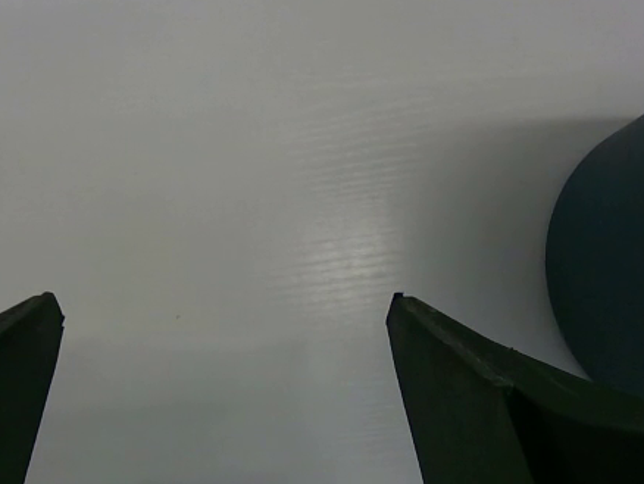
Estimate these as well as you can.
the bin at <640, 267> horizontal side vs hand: right
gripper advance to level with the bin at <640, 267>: 4.8 centimetres
